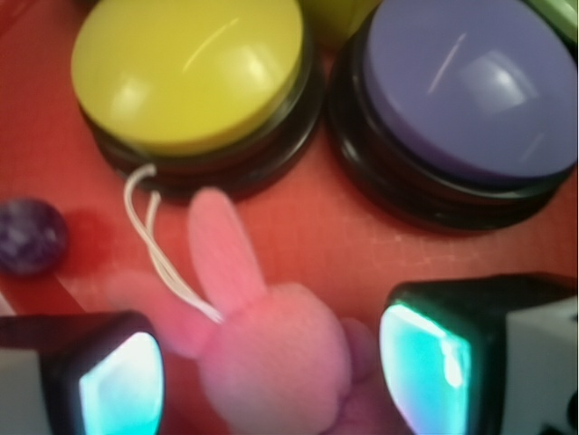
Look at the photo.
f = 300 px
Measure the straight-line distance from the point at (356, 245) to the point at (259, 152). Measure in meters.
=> 0.042
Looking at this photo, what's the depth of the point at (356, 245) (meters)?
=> 0.096
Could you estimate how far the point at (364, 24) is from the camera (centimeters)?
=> 8.9
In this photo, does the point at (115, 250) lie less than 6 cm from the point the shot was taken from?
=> No.
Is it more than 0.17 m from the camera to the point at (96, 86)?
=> No.
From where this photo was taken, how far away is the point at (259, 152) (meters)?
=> 0.086
